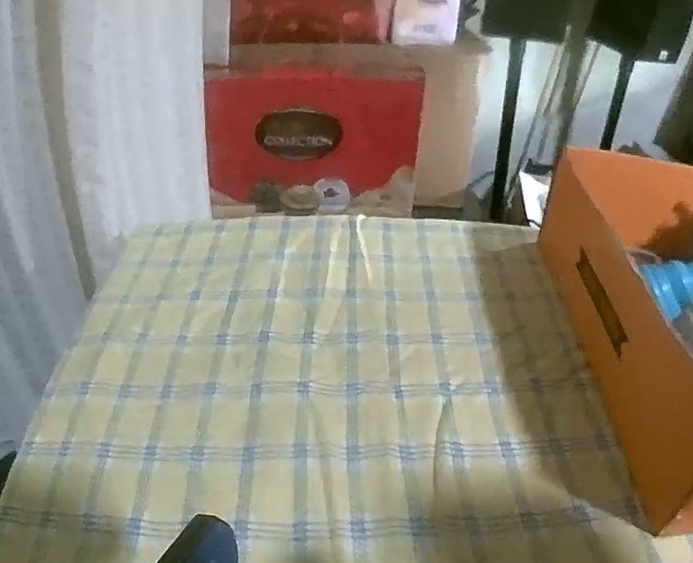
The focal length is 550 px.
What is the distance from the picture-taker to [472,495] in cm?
25.8

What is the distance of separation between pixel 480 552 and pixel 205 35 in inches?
28.58

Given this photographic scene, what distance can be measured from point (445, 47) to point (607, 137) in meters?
0.469

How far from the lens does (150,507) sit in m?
0.255

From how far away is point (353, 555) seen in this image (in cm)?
23.2

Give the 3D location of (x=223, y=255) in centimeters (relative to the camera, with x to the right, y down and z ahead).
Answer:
(-9.9, -2.2, 43.9)

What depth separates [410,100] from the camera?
0.686 metres

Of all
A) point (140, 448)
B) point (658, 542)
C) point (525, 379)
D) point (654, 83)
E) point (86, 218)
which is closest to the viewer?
point (658, 542)

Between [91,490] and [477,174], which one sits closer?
[91,490]

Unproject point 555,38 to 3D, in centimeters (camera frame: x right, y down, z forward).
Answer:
(31.1, -40.4, 78.8)

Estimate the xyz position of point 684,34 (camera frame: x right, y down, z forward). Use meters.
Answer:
(0.597, -0.500, 0.834)

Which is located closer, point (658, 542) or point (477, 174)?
point (658, 542)

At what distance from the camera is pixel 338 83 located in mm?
678

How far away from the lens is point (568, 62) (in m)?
1.065

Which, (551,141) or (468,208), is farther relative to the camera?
(551,141)

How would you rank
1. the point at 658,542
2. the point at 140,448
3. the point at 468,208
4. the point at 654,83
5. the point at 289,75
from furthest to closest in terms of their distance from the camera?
the point at 654,83 > the point at 468,208 > the point at 289,75 > the point at 140,448 > the point at 658,542

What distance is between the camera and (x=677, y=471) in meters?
0.214

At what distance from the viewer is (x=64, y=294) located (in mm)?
498

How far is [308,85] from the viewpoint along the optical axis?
0.681 metres

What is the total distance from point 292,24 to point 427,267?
1.538 feet

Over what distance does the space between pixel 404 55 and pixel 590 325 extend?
540mm

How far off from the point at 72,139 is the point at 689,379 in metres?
0.461

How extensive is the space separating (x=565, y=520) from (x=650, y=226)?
0.307m
